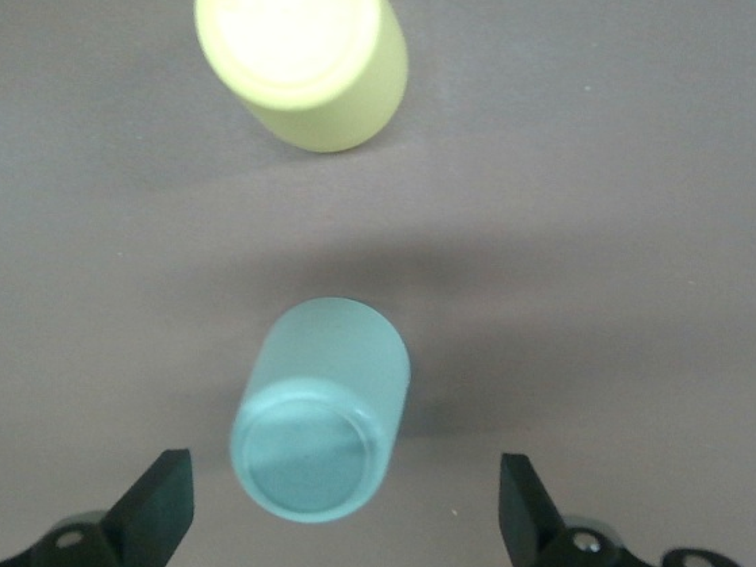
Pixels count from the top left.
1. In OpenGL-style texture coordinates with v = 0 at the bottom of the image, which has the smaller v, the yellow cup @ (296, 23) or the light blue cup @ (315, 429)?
the light blue cup
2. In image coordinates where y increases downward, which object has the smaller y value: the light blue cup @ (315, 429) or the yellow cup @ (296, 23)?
the yellow cup
